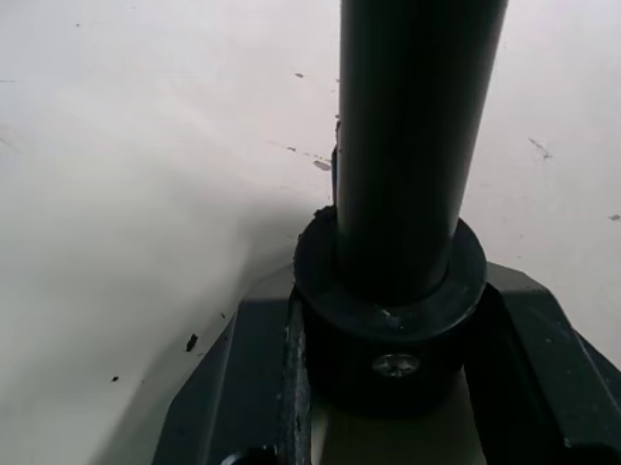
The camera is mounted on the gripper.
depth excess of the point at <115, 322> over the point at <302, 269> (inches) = 0.9
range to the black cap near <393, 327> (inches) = 2.8
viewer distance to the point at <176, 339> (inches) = 3.9
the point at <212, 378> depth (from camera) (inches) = 2.7
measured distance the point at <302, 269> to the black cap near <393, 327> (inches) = 0.6
